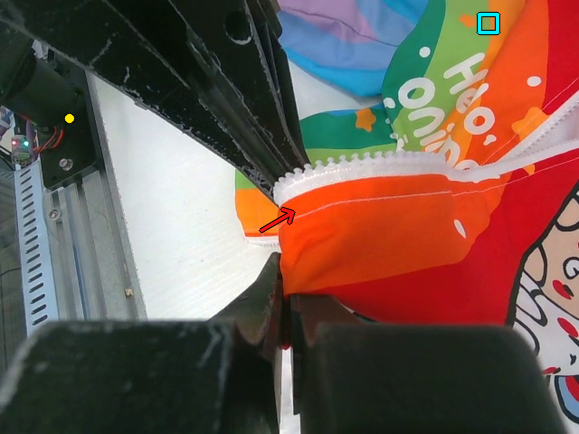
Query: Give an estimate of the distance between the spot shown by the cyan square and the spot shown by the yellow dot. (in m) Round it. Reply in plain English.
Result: That's roughly 0.42 metres.
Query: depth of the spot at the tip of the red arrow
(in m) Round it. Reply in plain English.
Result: That's 0.11 metres.
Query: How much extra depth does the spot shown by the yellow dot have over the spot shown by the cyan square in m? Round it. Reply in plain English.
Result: By about 0.14 metres.
